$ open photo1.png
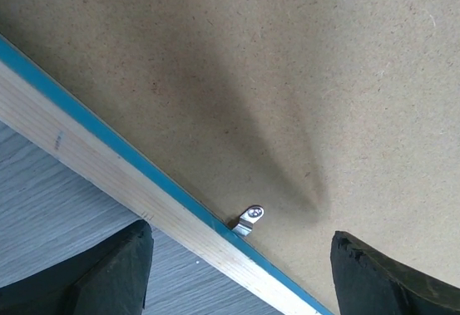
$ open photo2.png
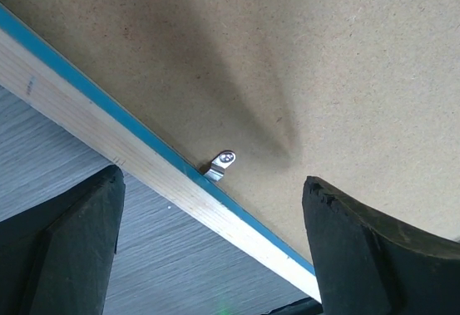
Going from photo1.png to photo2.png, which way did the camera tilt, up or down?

down

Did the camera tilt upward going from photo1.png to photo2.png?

no

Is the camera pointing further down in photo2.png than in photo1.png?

yes

